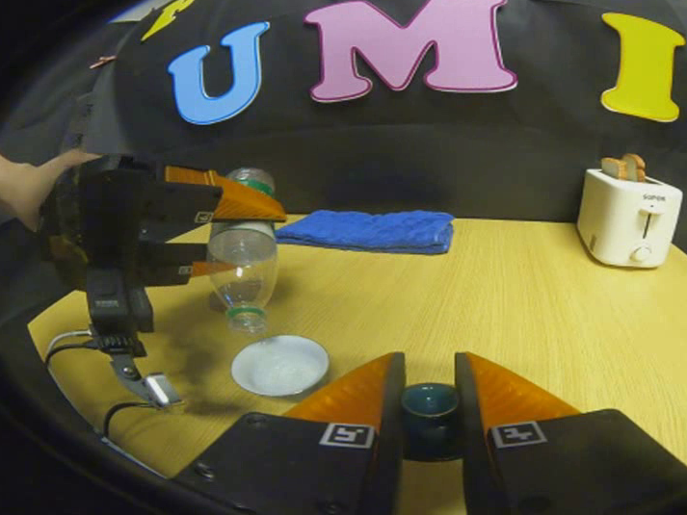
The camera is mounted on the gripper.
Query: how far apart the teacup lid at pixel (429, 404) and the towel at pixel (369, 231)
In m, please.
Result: 0.505 m.
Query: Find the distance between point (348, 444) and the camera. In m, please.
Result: 0.068 m.
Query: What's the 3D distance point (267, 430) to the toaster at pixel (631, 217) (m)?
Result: 0.475 m.
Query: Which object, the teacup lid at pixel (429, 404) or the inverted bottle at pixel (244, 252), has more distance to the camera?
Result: The inverted bottle.
